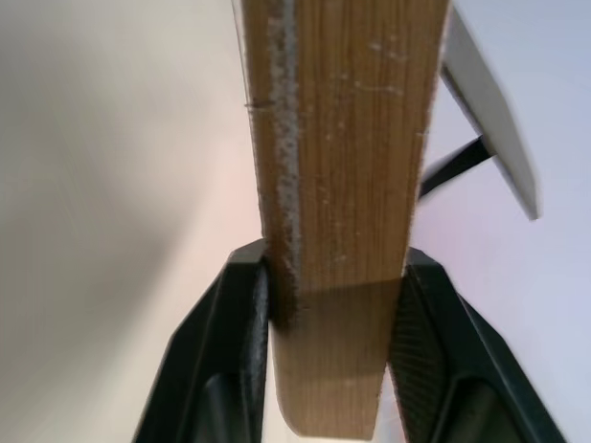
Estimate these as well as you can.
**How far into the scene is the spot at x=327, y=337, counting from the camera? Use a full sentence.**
The z-distance from the camera to the spot at x=327, y=337 is 0.084 m.

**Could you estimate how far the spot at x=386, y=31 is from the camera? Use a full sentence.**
The distance between the lens and the spot at x=386, y=31 is 0.057 m.

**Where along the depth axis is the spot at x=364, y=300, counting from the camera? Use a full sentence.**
The camera is separated from the spot at x=364, y=300 by 0.077 m.

